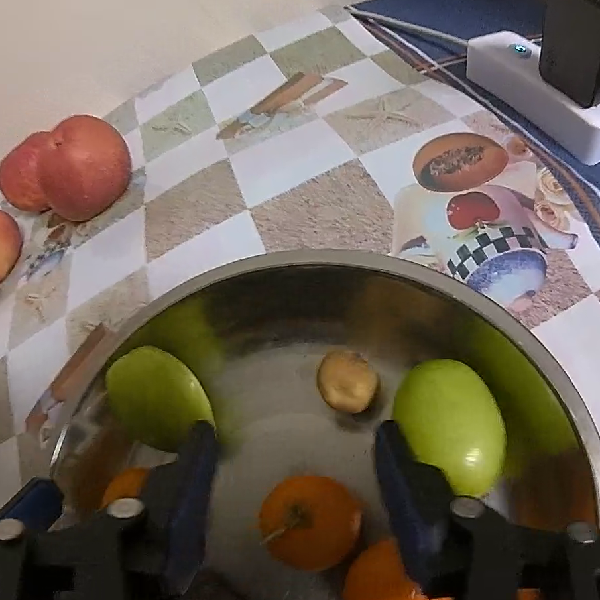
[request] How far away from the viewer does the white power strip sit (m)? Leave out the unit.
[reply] 0.189
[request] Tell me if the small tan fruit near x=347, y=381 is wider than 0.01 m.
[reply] Yes
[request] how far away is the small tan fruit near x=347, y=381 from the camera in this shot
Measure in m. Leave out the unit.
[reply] 0.149
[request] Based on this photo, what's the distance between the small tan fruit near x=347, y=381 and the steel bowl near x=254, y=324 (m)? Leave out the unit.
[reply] 0.052
